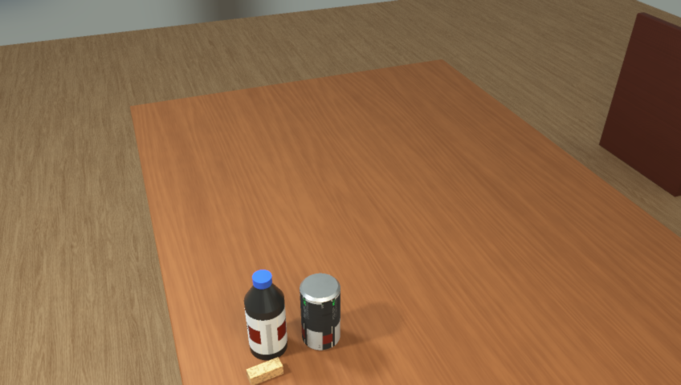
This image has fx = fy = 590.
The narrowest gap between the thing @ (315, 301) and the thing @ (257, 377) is 2.3 in.
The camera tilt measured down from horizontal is 35°.
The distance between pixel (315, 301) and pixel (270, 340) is 4.1 in.
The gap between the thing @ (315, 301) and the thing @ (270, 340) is 1.0 in.
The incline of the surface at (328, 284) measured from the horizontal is 0°.
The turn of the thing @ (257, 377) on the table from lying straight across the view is 27°.
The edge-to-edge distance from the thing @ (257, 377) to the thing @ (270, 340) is 0.5 in.
